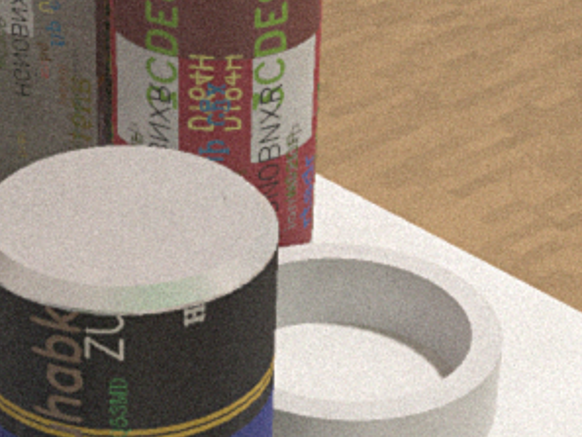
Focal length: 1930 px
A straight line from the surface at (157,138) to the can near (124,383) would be 6.5 inches long.
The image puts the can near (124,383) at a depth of 17.1 inches.
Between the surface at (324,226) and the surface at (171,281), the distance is 9.6 inches.
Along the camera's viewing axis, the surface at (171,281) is 16.9 inches out.
